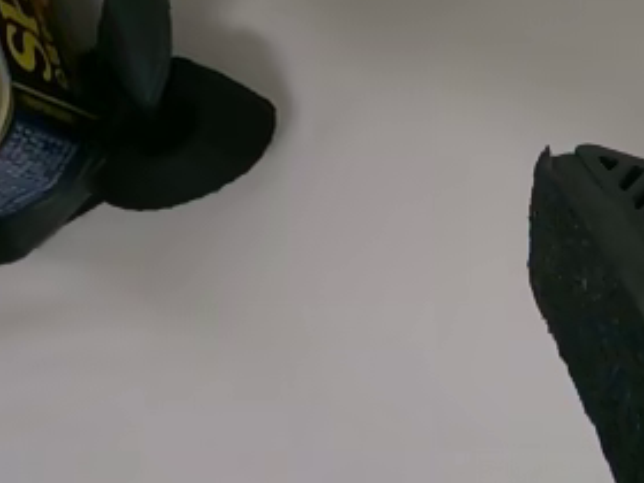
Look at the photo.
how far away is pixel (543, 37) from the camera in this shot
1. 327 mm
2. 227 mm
2

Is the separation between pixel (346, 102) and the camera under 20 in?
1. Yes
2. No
1

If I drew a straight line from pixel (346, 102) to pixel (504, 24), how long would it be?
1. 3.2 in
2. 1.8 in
2

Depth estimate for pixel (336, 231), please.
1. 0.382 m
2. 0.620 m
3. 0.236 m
3

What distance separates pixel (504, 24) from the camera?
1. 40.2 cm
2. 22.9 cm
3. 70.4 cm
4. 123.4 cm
2

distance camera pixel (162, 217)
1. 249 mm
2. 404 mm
1

